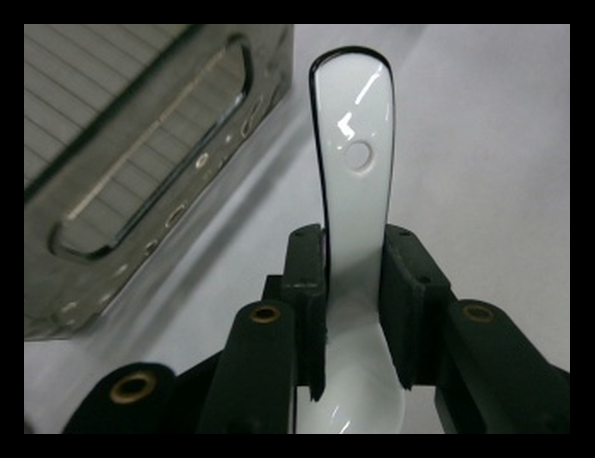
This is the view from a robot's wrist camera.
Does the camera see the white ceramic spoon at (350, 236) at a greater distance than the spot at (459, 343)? yes
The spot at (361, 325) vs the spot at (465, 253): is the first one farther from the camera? no
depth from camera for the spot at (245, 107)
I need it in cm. 14.7 centimetres
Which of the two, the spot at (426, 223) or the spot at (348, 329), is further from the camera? the spot at (426, 223)
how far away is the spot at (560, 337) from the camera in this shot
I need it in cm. 15.1 centimetres
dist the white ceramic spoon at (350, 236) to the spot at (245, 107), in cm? 8.2 centimetres
